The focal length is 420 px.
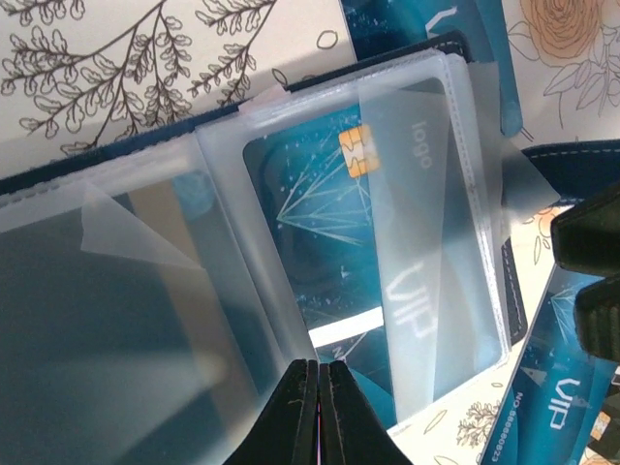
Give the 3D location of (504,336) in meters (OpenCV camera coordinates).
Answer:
(0.059, 0.032, 0.127)

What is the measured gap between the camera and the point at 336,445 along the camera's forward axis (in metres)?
0.060

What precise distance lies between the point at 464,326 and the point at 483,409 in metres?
0.050

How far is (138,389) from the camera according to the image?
8.7 centimetres

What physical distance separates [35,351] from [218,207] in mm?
44

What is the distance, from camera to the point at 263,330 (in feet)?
0.319

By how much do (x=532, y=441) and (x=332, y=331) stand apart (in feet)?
0.370

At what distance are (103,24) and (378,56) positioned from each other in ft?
0.216

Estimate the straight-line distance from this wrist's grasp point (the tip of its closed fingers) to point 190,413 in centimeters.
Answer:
3.0

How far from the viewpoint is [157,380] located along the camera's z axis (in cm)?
8.8

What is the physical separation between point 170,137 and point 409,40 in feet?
0.228

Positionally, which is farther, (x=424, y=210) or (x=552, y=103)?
(x=552, y=103)

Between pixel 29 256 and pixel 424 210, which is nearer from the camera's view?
pixel 29 256

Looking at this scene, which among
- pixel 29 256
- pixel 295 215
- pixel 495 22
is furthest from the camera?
pixel 495 22

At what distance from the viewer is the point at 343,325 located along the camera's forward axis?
10.5 centimetres

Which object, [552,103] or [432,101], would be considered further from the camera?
[552,103]

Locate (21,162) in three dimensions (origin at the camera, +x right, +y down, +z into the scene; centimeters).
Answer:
(-5.8, -1.4, 8.5)

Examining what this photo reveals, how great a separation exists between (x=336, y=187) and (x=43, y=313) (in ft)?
0.213

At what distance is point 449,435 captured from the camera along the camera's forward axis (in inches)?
5.66

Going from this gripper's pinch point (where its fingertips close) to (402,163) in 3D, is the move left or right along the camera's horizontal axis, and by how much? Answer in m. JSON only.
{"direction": "right", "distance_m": 0.020}

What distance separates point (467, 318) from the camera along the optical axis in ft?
0.390

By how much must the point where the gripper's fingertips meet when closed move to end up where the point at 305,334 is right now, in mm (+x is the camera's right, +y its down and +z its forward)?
(-4, -10, 6)

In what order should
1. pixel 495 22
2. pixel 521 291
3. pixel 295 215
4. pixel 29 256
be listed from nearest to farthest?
pixel 29 256 → pixel 295 215 → pixel 495 22 → pixel 521 291

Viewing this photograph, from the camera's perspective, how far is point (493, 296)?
122mm

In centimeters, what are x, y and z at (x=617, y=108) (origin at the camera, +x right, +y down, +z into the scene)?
(11.4, -4.6, 15.3)

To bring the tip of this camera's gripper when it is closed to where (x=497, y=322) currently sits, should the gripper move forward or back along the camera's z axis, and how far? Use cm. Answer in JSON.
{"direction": "forward", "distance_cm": 2.9}

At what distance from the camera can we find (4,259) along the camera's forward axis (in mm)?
74
